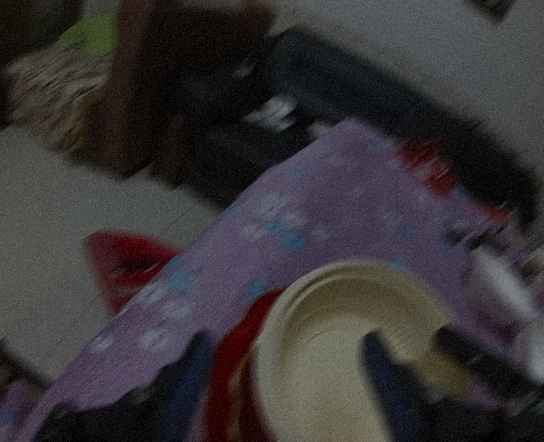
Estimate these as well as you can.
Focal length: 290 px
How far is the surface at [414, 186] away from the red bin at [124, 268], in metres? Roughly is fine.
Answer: 0.78 metres.
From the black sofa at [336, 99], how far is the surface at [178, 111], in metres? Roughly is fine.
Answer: 0.78 metres.
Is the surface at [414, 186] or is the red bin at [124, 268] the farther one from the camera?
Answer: The red bin at [124, 268].
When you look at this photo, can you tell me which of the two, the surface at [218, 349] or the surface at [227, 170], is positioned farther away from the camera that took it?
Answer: The surface at [227, 170].
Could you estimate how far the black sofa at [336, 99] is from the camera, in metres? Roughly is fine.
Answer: 1.38 metres.
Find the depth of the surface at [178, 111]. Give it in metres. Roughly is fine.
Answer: 1.16 metres.
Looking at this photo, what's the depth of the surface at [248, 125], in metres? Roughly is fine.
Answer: 1.25 metres.
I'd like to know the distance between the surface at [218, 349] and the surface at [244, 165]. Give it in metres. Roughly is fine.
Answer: 1.03 metres.
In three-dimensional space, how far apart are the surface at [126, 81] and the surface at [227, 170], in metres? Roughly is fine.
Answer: 0.58 metres.
